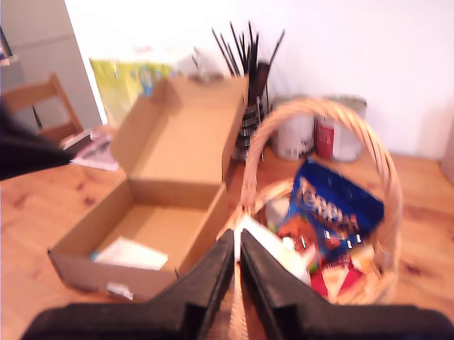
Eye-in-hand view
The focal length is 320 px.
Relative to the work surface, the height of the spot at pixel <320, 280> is 78 mm.
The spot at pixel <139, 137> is 107 mm above the work surface.
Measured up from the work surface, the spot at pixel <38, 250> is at 0 mm.
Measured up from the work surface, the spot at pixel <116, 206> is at 27 mm.
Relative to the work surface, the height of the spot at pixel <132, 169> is 66 mm.
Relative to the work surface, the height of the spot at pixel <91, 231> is 32 mm.
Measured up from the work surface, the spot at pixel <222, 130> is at 109 mm.
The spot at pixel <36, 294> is 0 mm above the work surface.
